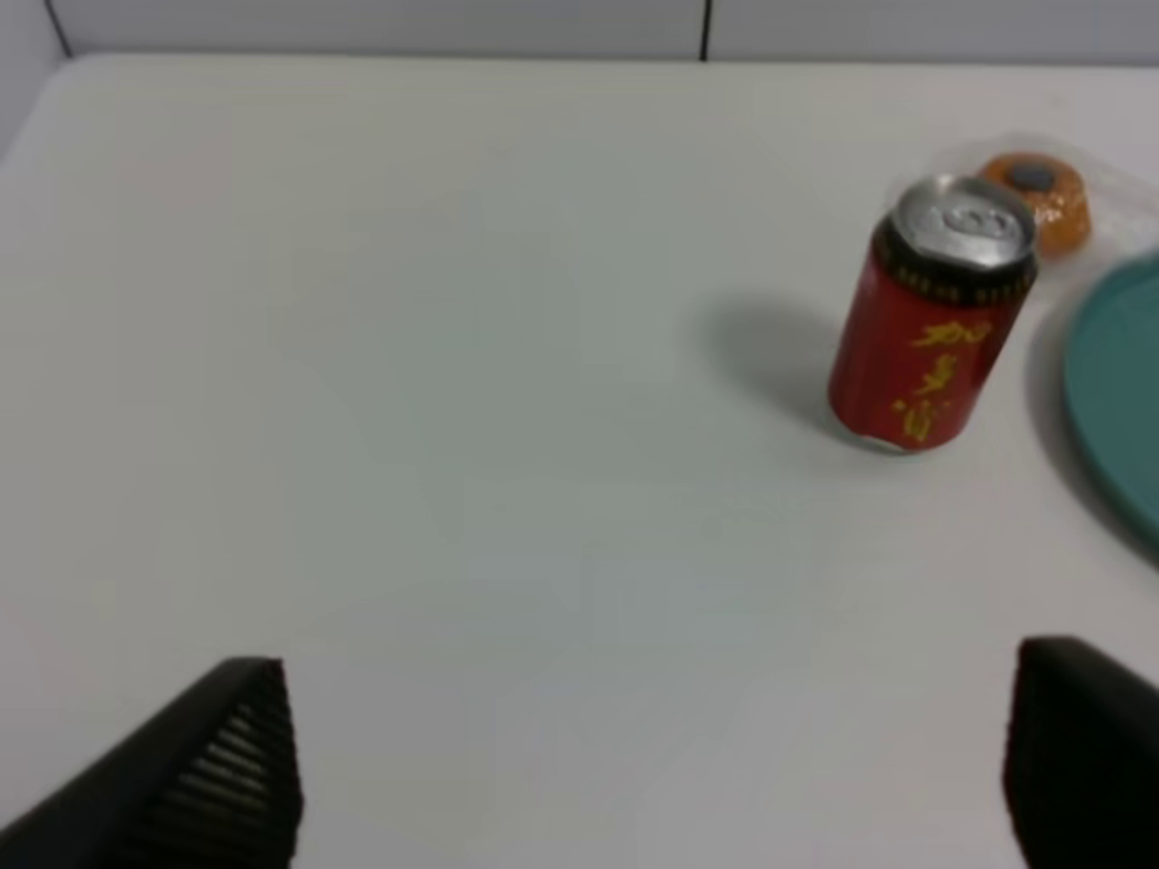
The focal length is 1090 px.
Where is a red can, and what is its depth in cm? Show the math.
Position in the image: (933, 317)
Endpoints: (891, 446), (980, 178)
Size in the image = √((980 - 891)² + (446 - 178)²) = 282 px
True size ≈ 12.0 cm
Distance from the camera = focal length · true size / size in the image = 1090 · 12.0 / 282 = 46.4 cm
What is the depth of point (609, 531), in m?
0.46
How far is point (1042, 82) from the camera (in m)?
0.68
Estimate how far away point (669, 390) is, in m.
0.51
